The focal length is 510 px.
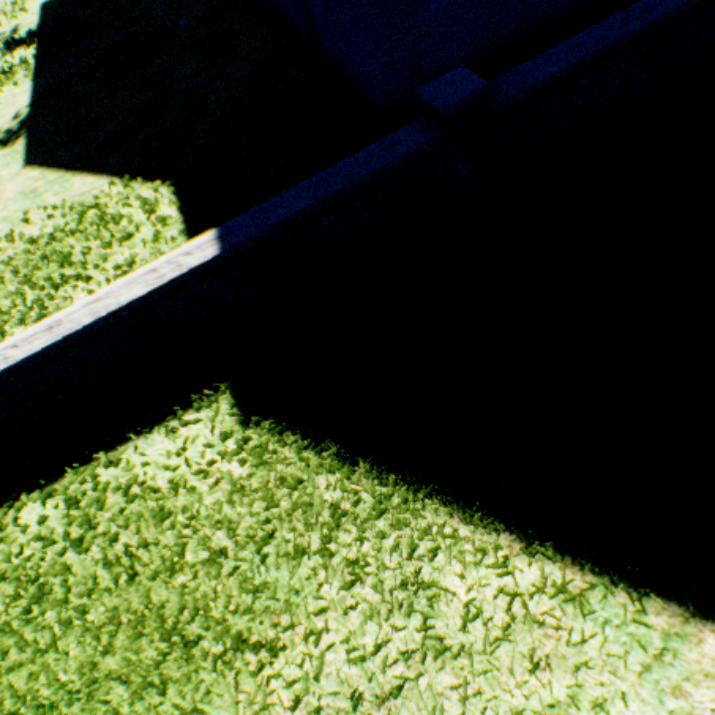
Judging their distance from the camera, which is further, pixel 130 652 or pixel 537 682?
pixel 130 652

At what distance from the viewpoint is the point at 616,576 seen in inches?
98.6

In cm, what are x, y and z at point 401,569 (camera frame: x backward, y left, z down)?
(-289, -27, 126)

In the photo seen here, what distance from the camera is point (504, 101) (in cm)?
414

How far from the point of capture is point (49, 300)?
20.2 feet

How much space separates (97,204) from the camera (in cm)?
719

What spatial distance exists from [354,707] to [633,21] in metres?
5.35

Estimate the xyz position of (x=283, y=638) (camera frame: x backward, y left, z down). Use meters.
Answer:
(-2.94, 0.43, 1.69)

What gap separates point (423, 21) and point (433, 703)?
6.15 meters

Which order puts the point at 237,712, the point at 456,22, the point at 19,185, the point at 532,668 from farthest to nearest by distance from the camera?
the point at 19,185 > the point at 456,22 > the point at 237,712 > the point at 532,668

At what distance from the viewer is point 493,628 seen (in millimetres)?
2523

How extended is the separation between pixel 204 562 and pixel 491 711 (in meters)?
1.99

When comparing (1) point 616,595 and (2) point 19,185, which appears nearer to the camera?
(1) point 616,595

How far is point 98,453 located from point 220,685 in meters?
2.32

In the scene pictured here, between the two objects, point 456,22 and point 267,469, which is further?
point 456,22

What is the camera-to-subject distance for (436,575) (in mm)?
2845

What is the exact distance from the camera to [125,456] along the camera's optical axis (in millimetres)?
4294

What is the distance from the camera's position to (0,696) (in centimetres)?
327

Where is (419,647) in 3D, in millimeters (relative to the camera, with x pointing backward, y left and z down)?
(-2639, -345, 1601)

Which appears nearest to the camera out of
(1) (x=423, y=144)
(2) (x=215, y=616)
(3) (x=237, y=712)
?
(3) (x=237, y=712)

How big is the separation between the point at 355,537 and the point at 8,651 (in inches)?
101

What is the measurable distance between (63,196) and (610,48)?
7253 millimetres

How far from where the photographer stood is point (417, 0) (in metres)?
5.41
